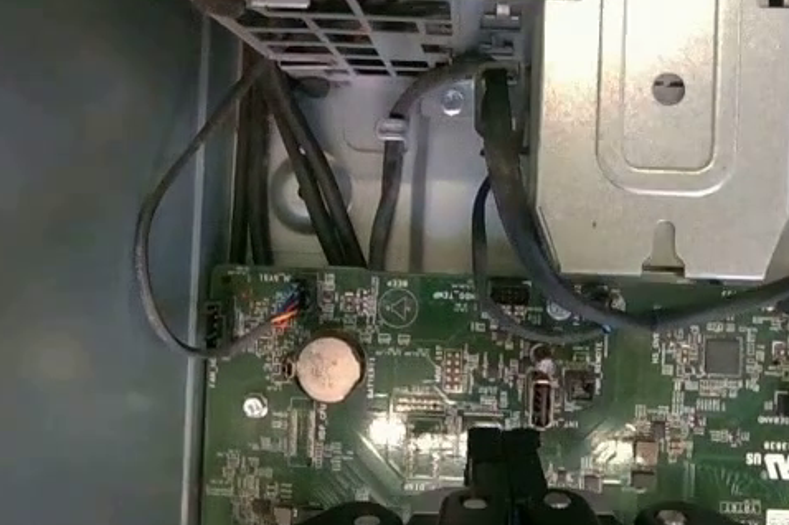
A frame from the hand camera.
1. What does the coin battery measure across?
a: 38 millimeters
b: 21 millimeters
b
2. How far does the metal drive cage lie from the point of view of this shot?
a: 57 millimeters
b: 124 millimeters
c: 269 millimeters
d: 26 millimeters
b
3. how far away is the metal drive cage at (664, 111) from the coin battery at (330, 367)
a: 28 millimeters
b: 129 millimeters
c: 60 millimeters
b
